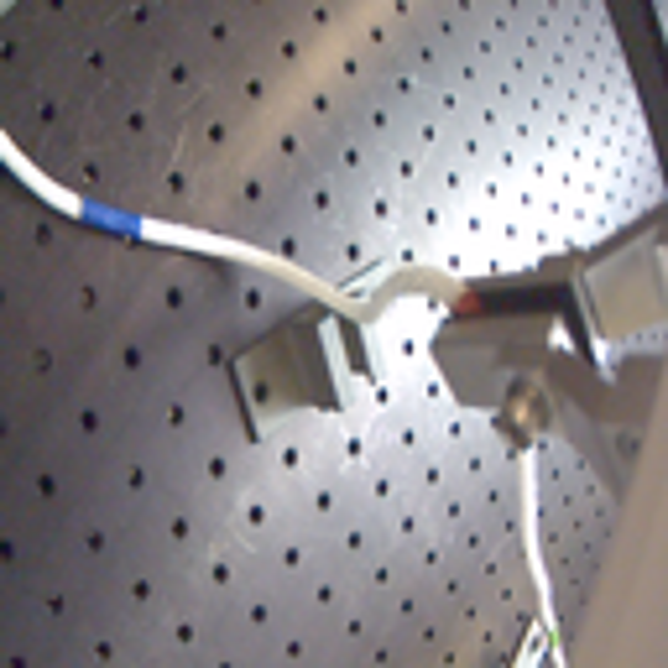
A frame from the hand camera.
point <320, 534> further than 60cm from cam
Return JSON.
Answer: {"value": false}
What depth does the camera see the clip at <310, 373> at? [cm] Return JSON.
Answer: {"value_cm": 23.5}
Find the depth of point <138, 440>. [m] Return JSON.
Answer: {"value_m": 0.204}
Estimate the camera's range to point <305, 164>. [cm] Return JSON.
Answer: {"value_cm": 24.6}
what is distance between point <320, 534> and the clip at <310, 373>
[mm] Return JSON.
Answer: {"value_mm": 62}
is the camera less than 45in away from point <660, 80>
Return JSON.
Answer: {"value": false}
